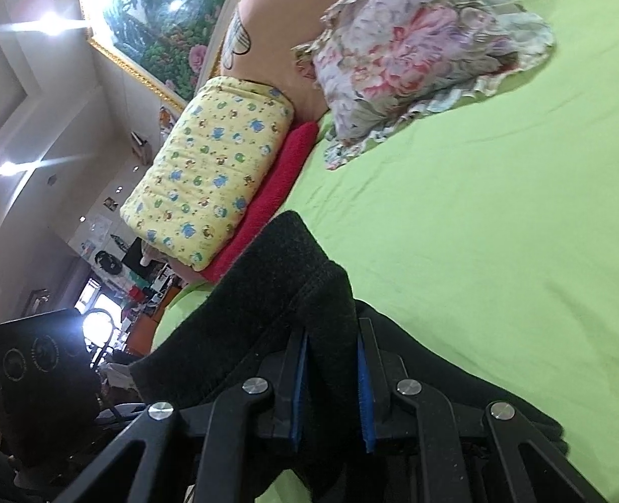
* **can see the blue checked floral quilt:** No
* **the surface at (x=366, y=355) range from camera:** 4 in
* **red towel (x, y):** (x=277, y=196)
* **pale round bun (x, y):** Not visible
